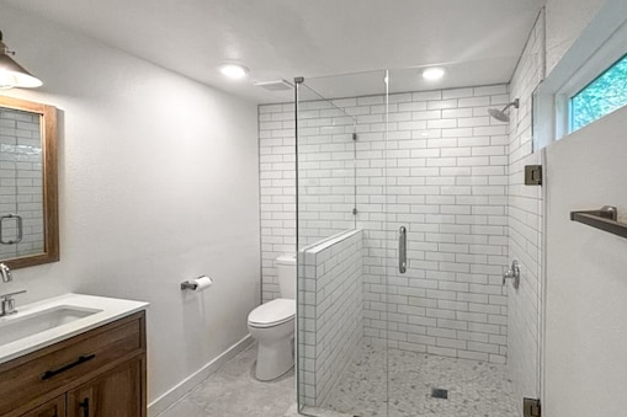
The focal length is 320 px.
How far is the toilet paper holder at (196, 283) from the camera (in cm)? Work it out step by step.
Edges: (180, 288), (212, 279)
Physical span ≈ 24.5 cm
Span in pixels = √((212 − 180)² + (288 − 279)²) = 33 px
Depth = focal length × physical span ÷ span in pixels = 320 × 24.5 ÷ 33 = 237.6 cm
